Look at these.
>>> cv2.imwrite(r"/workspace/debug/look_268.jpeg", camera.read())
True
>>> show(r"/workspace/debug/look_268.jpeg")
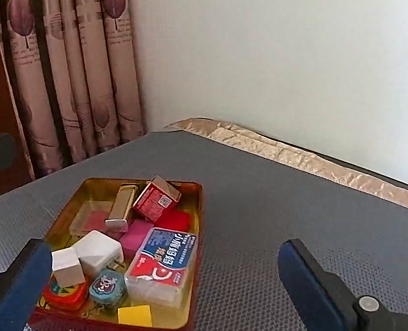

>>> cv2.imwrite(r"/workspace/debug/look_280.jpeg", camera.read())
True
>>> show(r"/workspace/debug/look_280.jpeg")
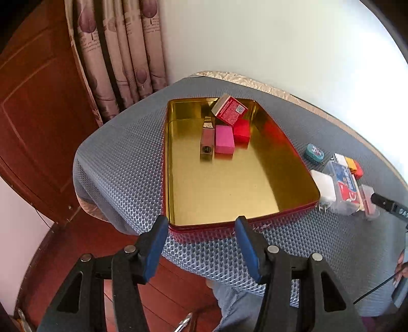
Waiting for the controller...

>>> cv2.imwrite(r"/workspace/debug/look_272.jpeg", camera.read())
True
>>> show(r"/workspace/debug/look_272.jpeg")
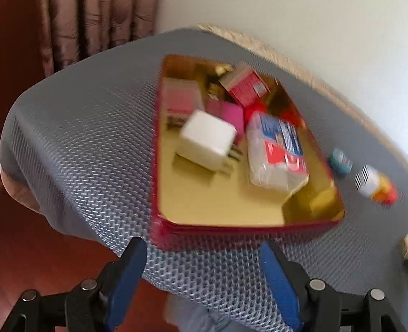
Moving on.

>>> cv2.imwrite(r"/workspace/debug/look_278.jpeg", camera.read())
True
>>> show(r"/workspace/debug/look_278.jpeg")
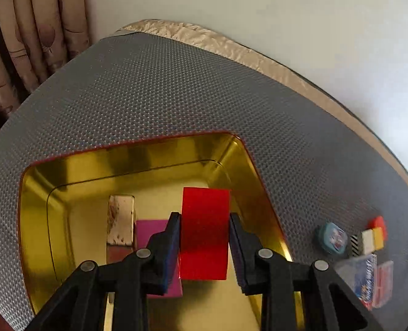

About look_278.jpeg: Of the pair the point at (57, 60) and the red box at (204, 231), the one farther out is the point at (57, 60).
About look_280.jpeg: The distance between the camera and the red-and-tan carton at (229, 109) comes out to 24.3 cm.
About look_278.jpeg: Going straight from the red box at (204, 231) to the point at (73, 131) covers 19.7 cm.
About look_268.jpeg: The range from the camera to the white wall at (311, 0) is 49.0 cm.
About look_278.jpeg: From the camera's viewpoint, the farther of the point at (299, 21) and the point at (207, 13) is the point at (207, 13).
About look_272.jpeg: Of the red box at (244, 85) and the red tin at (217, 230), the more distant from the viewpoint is the red box.
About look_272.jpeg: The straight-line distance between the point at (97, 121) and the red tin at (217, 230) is 18.7 cm.
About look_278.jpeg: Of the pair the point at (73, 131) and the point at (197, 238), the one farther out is the point at (73, 131).
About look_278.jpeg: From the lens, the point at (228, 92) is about 28.3 cm away.
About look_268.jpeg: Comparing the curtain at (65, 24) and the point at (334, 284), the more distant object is the curtain at (65, 24).
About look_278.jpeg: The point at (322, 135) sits 29.8 cm from the camera.
